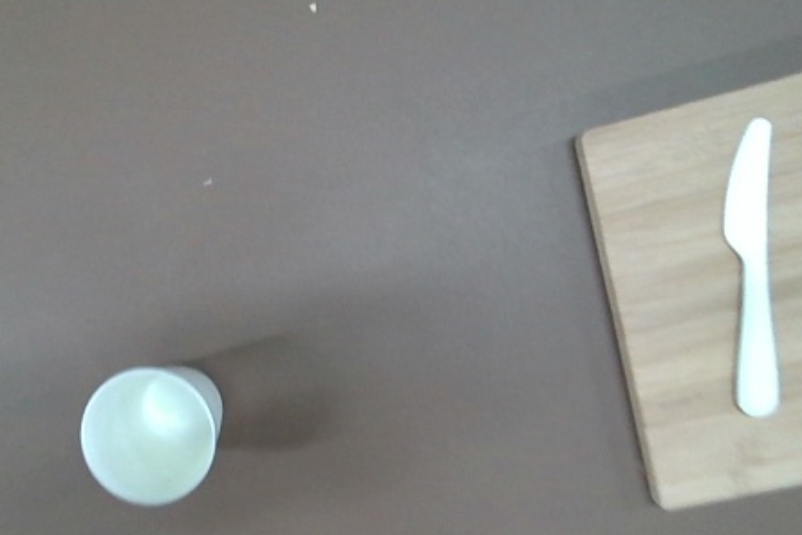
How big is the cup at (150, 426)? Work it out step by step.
Actual span ≈ 8.2 cm
Endpoints: (150, 367), (150, 505)
Apparent span = 505 − 367 = 138 px
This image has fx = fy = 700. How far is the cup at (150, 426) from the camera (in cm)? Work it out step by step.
Distance = focal length × actual span ÷ apparent span = 700 × 8.2 ÷ 138 = 41.6 cm
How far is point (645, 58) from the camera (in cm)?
41.5
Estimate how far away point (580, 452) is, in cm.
44.3
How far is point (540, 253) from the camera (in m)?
0.433
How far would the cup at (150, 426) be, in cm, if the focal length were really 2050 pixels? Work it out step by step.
Distance = focal length × actual span ÷ apparent span = 2050 × 8.2 ÷ 138 = 121.8 cm
